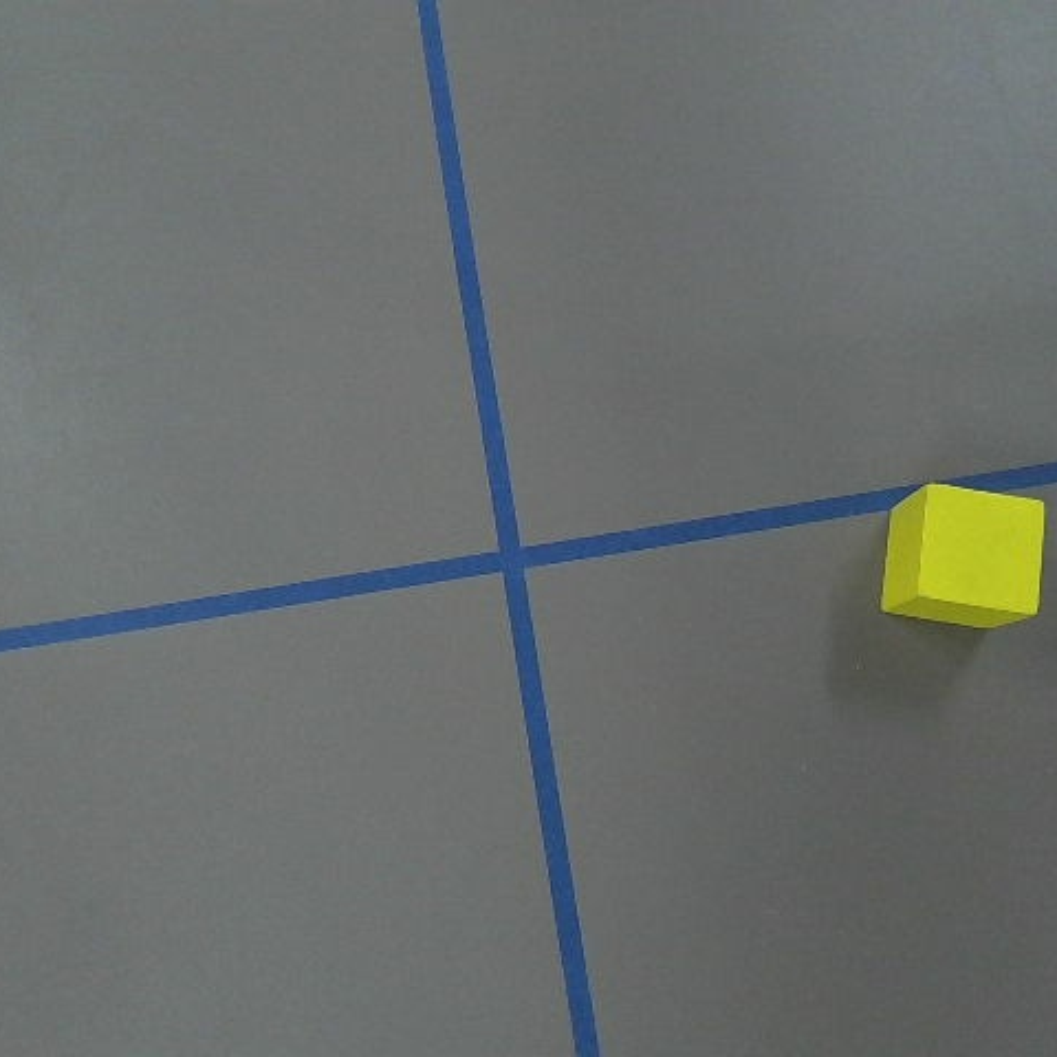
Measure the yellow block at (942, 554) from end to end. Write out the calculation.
True size ≈ 6.5 cm
Edges: (887, 549), (1042, 565)
Apparent size = √((1042 - 887)² + (565 - 549)²) = 156 px
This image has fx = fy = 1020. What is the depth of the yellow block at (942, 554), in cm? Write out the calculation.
Depth = focal length × true size / apparent size = 1020 × 6.5 / 156 = 42.5 cm
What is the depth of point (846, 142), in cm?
51.2
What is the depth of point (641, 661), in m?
0.47
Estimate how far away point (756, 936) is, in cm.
44.6
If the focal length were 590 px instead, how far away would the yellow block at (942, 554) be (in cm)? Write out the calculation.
Depth = focal length × true size / apparent size = 590 × 6.5 / 156 = 24.6 cm
